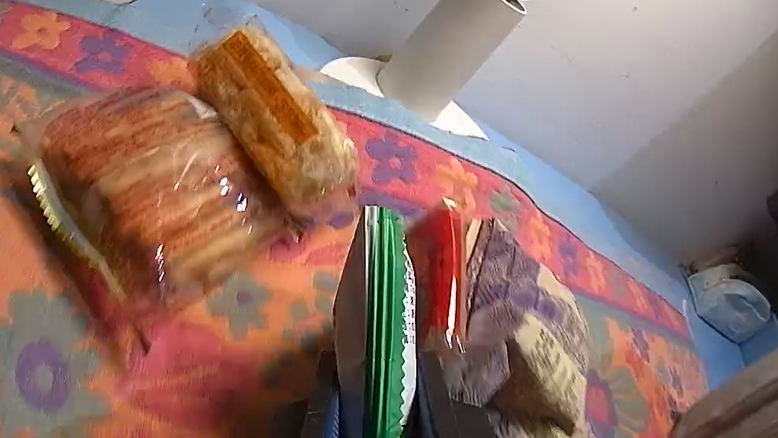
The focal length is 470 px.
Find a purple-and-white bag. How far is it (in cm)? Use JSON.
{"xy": [526, 340], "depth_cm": 16.1}
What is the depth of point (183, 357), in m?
0.140
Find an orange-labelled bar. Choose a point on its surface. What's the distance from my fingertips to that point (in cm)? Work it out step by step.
Where the fingertips would meet: at (368, 367), depth ~ 13.1 cm
Orange-labelled bar: at (272, 124), depth ~ 15.6 cm
Forward = object depth - fingertip depth = 15.6 - 13.1 = 2.5 cm
Right of the fingertips ~ -3.4 cm
Down from the fingertips ~ -7.7 cm
Total distance = sqrt(forward**2 + right**2 + down**2) = sqrt(2.5**2 + (-3.4)**2 + (-7.7)**2) = 8.8 cm
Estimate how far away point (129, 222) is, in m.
0.126
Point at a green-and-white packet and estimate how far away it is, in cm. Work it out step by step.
Location: (382, 355)
Opposite edges: (335, 359), (416, 358)
Size in the image = sqrt((416 - 335)**2 + (359 - 358)**2) = 81 px
Real size ~ 1.8 cm
Distance = focal length * real size / size in the image = 470 * 1.8 / 81 = 10.4 cm
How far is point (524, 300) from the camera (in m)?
0.176
